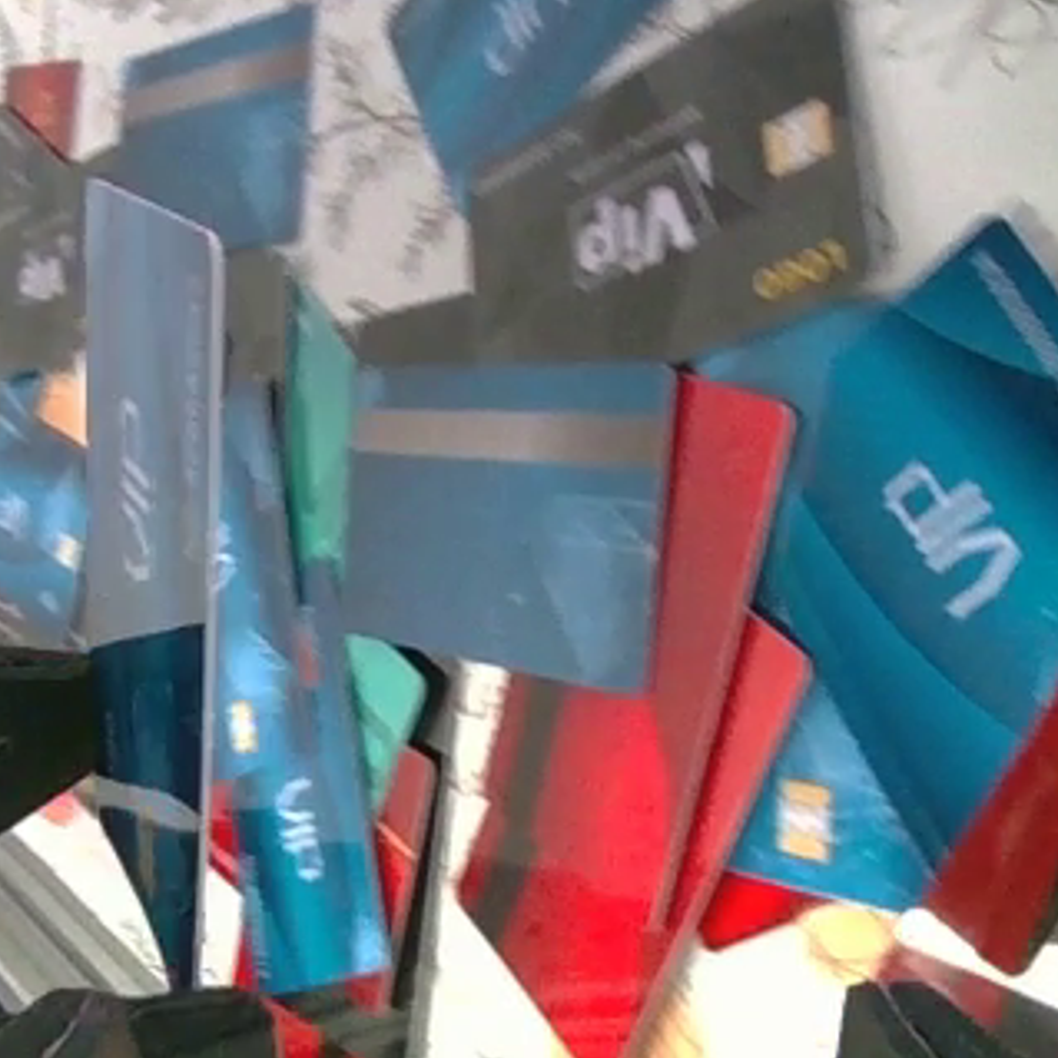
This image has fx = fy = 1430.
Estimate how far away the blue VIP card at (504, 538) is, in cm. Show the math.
Actual span ≈ 5.3 cm
Edges: (495, 660), (518, 365)
Apparent span = √((518 - 495)² + (660 - 365)²) = 296 px
Depth = focal length · actual span / apparent span = 1430 · 5.3 / 296 = 25.6 cm
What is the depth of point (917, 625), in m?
0.194
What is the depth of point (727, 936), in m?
0.222
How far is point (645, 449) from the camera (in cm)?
23.3
